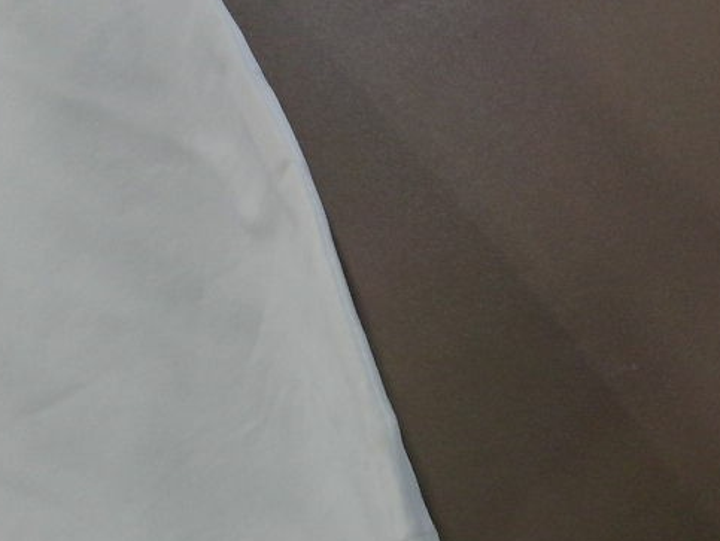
How far do you reckon the surface at column 45, row 137 is from the surface at column 188, row 207?
A) 9 cm B) 6 cm
Answer: B
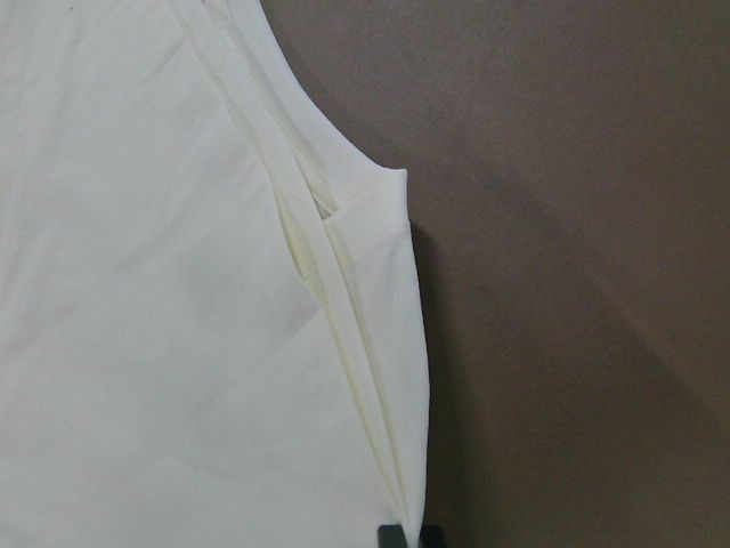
How far do you reckon the surface at column 489, row 263 is from the surface at column 163, row 138?
A) 5 cm B) 17 cm C) 34 cm D) 9 cm
Answer: B
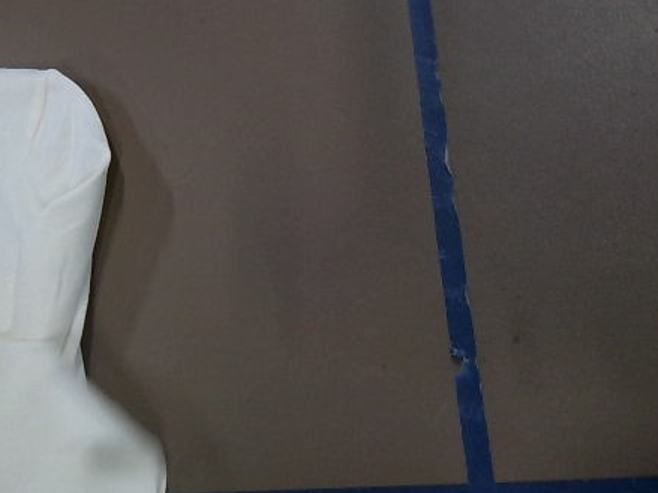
How far do you reckon the surface at column 613, row 27 is from the surface at column 162, row 258?
A) 23 cm B) 14 cm C) 36 cm
Answer: A
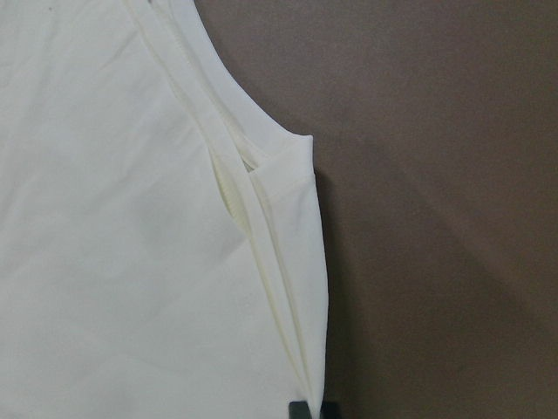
How far do you reckon the surface at column 116, row 275 is from the surface at column 157, row 55?
A) 14 cm B) 4 cm C) 2 cm D) 8 cm
Answer: A
